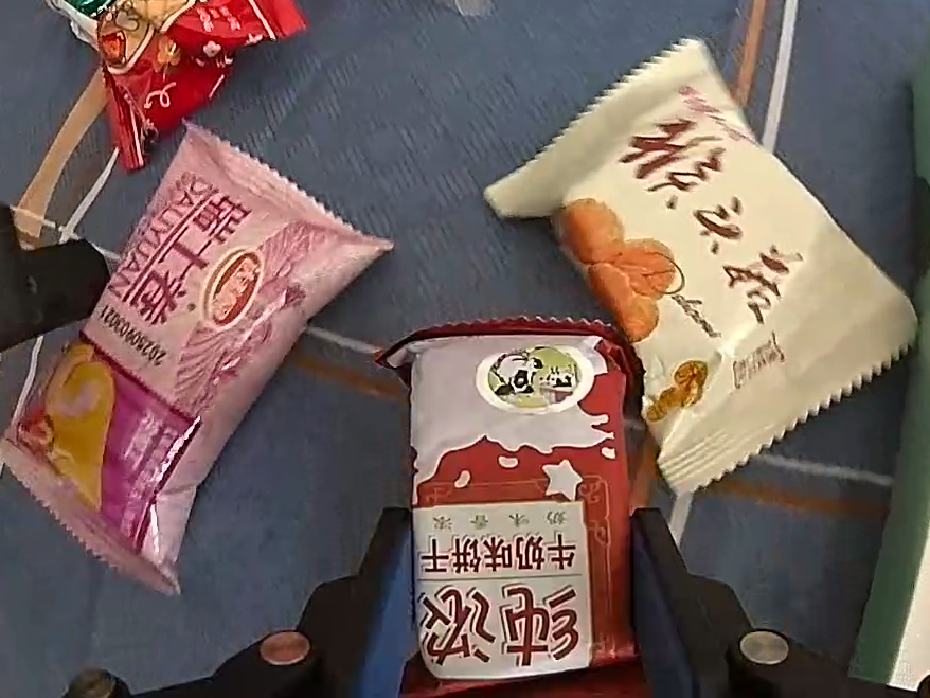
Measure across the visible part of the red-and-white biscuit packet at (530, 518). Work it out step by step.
Physical size ≈ 3.9 cm
Opposite edges: (411, 524), (630, 514)
Apparent size = √((630 - 411)² + (524 - 514)²) = 219 px
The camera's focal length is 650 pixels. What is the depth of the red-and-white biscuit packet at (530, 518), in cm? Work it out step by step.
Depth = focal length · physical size / apparent size = 650 · 3.9 / 219 = 11.6 cm
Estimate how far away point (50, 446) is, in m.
0.129
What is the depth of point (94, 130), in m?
0.191
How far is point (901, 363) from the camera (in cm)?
13.2
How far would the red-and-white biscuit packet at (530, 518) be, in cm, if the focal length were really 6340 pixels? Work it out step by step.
Depth = focal length · physical size / apparent size = 6340 · 3.9 / 219 = 112.9 cm
